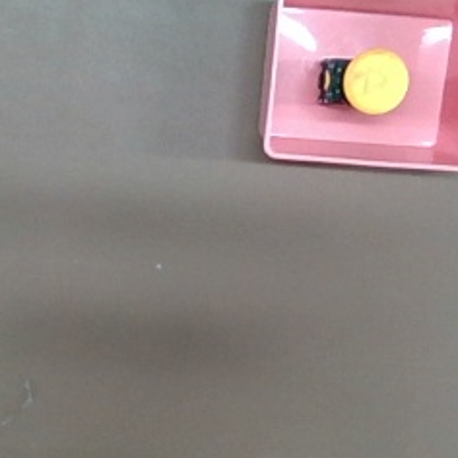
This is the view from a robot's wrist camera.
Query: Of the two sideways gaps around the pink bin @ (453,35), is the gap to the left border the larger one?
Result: Yes.
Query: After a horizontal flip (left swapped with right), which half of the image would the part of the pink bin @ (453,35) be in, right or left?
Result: Left.
